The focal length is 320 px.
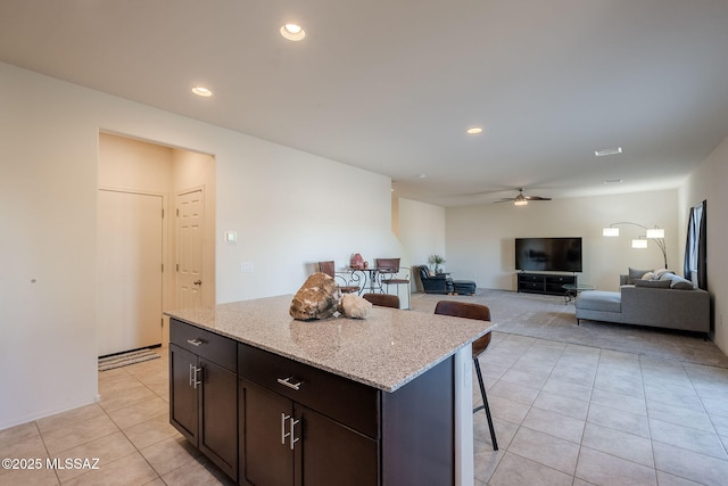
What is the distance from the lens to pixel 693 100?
2973mm

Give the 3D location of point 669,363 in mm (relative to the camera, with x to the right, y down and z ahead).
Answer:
(3506, 1384, 3715)

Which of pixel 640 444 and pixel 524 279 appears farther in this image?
pixel 524 279

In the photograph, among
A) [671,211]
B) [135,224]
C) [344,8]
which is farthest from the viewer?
[671,211]

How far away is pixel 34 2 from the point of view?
6.08ft

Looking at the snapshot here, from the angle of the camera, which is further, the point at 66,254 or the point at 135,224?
the point at 135,224

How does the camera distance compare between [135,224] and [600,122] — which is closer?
[600,122]

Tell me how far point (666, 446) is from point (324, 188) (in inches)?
176

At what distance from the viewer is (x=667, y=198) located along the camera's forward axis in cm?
771

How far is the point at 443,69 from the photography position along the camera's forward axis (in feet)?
8.26

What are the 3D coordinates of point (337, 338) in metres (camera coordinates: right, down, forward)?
(-0.13, 0.48, 1.61)

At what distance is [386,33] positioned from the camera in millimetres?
2098

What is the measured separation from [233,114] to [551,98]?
3.10m

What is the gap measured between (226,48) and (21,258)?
230 centimetres

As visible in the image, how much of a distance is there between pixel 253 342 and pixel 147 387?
2.46m

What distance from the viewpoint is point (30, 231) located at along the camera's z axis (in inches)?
102

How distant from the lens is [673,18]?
1.93 metres

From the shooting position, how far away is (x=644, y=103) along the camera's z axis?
303 cm

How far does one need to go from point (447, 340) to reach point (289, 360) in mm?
745

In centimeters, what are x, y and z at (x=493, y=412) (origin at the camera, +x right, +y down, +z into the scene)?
(107, 140, 268)

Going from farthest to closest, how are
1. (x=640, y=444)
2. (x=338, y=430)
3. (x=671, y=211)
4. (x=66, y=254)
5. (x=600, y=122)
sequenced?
(x=671, y=211) → (x=600, y=122) → (x=66, y=254) → (x=640, y=444) → (x=338, y=430)

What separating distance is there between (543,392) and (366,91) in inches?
126

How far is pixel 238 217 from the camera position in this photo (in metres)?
3.87
